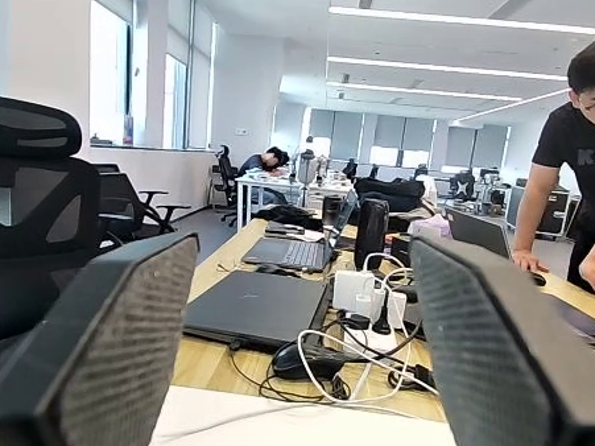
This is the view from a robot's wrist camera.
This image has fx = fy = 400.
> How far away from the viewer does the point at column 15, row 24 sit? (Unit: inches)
49.3 inches
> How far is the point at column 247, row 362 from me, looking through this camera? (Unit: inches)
23.6 inches
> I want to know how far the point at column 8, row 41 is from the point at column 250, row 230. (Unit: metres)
0.974 metres
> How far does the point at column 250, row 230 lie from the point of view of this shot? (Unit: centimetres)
163.5 centimetres
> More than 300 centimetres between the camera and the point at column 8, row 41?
nope
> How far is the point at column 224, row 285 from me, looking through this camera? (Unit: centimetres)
87.4 centimetres
